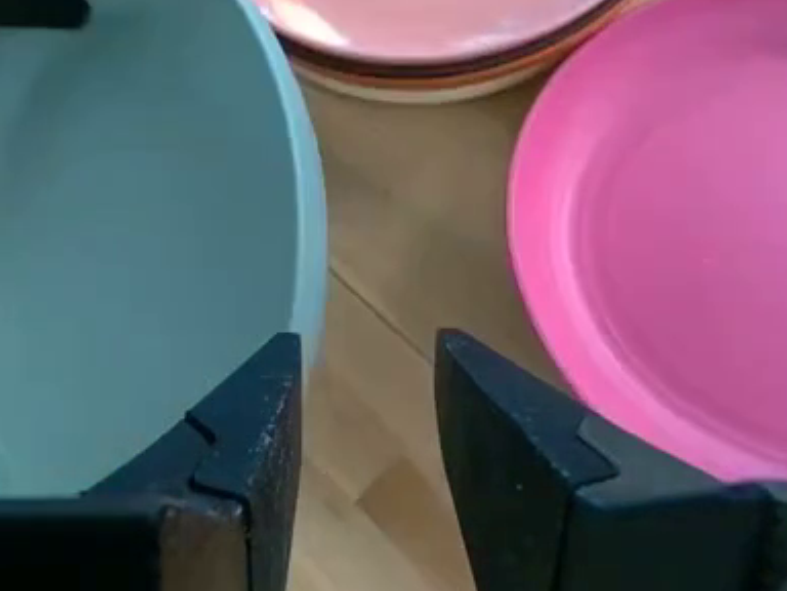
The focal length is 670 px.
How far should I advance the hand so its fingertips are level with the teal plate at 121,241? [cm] That'd be 9.7cm.
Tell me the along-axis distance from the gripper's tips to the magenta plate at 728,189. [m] I'd say 0.126m.
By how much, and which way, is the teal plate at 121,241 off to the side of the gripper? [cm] About 6.7cm left, I think.
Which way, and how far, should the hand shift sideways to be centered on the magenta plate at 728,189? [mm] 136mm right.
